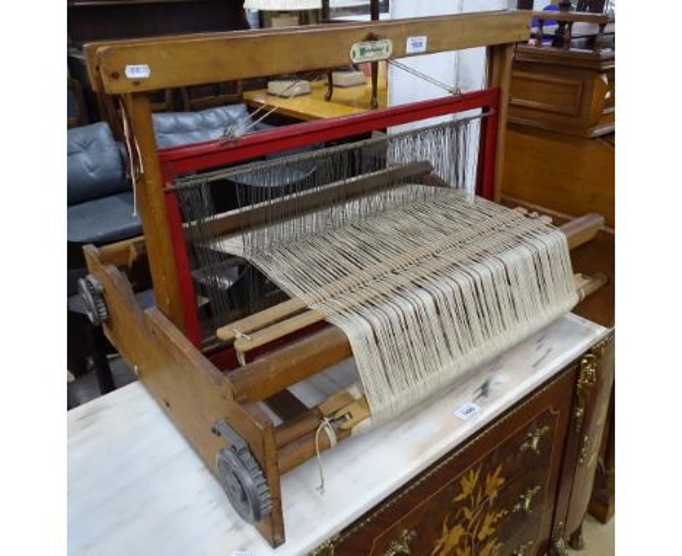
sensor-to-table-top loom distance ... 1.34 m.
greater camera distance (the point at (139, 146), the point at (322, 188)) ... The point at (322, 188).
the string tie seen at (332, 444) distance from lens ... 1.33 m.
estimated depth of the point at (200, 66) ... 1.27 m.
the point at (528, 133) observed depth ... 1.90 m.
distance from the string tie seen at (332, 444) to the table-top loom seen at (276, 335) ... 0.18 m.
